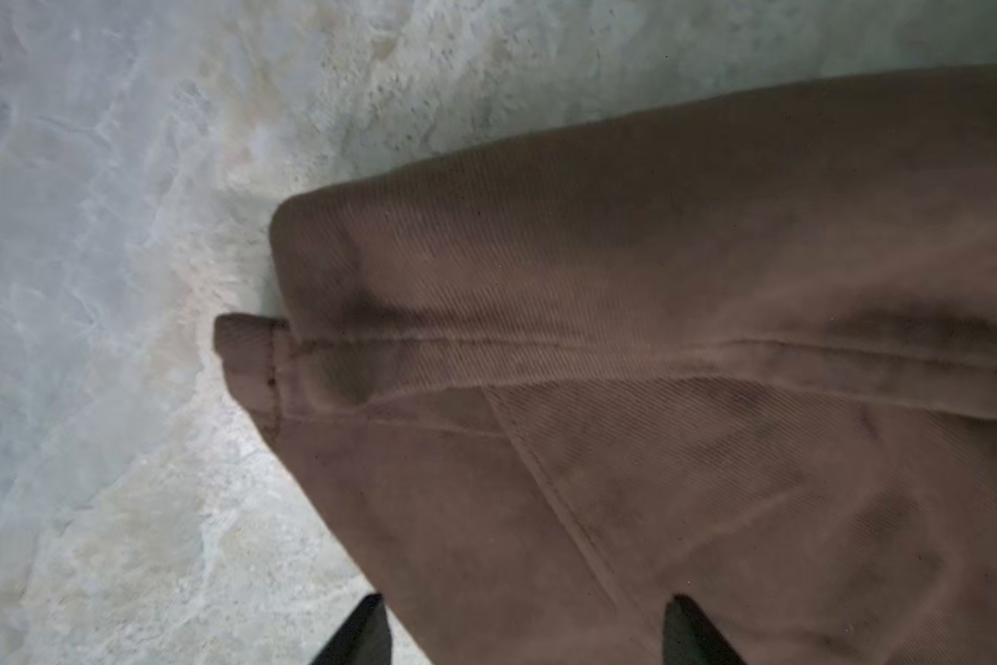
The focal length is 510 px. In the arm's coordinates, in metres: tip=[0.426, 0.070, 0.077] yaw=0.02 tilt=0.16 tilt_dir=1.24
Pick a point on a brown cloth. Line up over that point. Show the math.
Brown cloth: at (801, 356)
Spot straight below the gripper: (509, 450)
Error right in the image: about 0.078 m
Error up in the image: about 0.028 m
Image right, in the arm's axes = (cos(yaw), sin(yaw)) = (cos(0.02), sin(0.02)) = (1.000, 0.020)
Image up, in the arm's axes = (-sin(yaw), cos(yaw)) = (-0.020, 1.000)
Move = error right * image right + error up * image up = 0.078 * (1.000, 0.020) + 0.028 * (-0.020, 1.000) = (0.077, 0.030) m
New position = tip + move = (0.426, 0.070) + (0.077, 0.030) = (0.503, 0.100) m
Distance to move = sqrt(0.077^2 + 0.030^2) = 0.083 m
Lined up already (within 0.02 m)? 0.083 >= 0.02, so no
